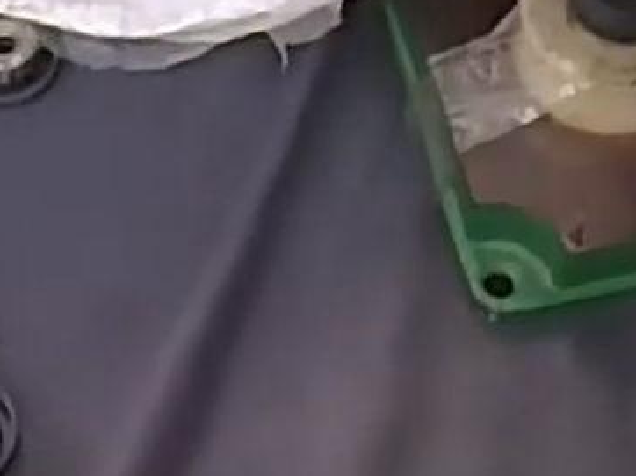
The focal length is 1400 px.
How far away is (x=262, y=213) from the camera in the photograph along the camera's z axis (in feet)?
1.406

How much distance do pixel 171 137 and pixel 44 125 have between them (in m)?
0.043

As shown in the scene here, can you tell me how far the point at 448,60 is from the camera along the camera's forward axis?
42.1cm

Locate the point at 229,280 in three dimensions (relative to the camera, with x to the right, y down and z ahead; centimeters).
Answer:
(-2.7, 1.3, 41.9)

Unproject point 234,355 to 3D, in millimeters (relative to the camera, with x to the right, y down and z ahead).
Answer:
(-24, 34, 408)

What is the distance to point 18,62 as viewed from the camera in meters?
0.462

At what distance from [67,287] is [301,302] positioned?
72 millimetres

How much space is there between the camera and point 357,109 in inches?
17.70

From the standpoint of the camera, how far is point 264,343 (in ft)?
1.343

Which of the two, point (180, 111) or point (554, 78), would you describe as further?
point (180, 111)

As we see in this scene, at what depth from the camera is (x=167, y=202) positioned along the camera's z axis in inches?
17.13

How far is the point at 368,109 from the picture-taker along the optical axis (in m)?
0.450

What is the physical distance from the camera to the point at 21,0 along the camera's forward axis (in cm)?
46.0

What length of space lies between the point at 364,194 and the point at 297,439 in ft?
0.274

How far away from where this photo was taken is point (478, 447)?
0.400 metres

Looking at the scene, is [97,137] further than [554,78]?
Yes

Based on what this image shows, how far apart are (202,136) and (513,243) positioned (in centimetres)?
10.4

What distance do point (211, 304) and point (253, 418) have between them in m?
0.038

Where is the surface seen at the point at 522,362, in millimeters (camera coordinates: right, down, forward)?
(60, 37, 412)
